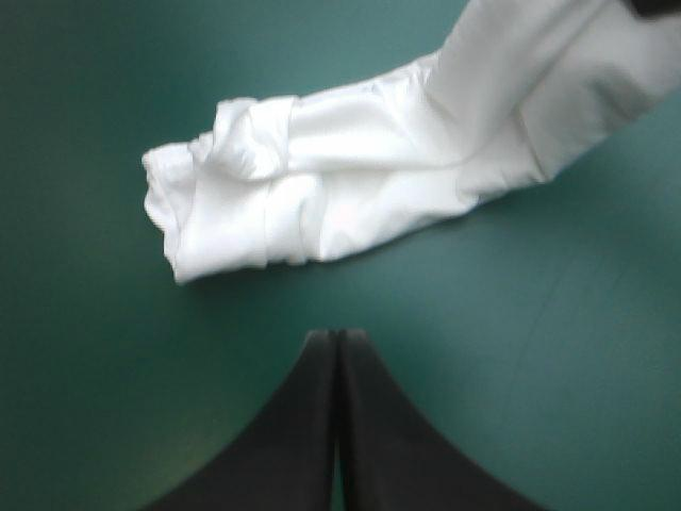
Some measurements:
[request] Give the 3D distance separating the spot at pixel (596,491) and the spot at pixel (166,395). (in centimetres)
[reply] 27.5 cm.
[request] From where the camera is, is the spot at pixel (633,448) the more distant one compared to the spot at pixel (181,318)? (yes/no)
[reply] No.
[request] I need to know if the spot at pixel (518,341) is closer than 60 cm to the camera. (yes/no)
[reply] Yes.
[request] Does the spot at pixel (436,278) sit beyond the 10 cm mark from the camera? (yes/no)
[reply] Yes.
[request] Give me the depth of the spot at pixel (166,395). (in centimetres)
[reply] 35.9 cm.
